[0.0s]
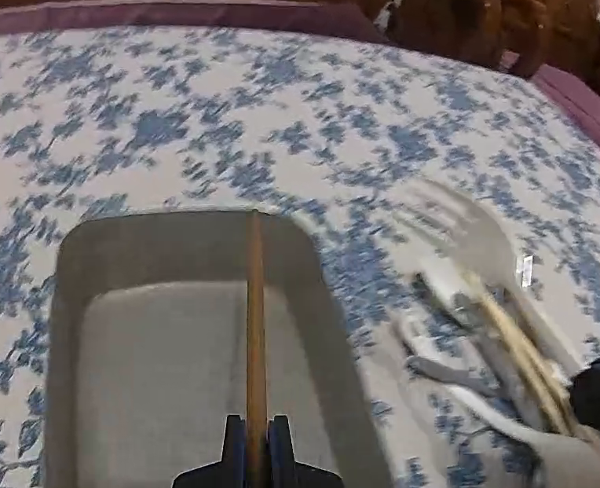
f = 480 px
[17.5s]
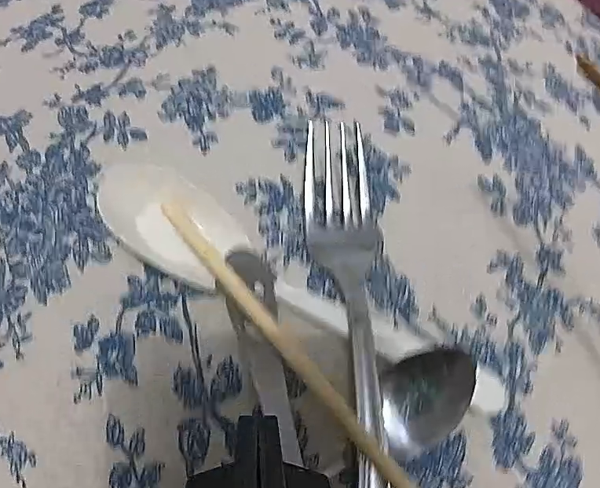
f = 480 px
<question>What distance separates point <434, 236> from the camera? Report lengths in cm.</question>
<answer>Roughly 18.9 centimeters</answer>
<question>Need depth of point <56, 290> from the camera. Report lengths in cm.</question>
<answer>Roughly 15.5 centimeters</answer>
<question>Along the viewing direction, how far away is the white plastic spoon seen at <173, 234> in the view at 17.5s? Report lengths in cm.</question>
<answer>Roughly 16.2 centimeters</answer>
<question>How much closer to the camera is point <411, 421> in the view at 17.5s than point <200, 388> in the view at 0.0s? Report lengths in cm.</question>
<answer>8.2 centimeters</answer>
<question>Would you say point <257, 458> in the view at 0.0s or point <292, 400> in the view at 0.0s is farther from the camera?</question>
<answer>Point <292, 400> in the view at 0.0s</answer>
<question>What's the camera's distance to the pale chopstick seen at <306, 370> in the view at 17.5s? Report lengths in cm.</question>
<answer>Roughly 14.4 centimeters</answer>
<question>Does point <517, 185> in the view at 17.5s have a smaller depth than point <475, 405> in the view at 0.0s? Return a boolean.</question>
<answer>True</answer>
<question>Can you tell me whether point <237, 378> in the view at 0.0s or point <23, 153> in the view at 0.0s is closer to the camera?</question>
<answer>Point <237, 378> in the view at 0.0s</answer>
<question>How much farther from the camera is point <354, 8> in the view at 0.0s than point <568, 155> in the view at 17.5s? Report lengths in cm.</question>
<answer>93.3 centimeters</answer>
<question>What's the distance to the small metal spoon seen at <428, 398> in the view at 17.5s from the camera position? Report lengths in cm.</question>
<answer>Roughly 14.1 centimeters</answer>
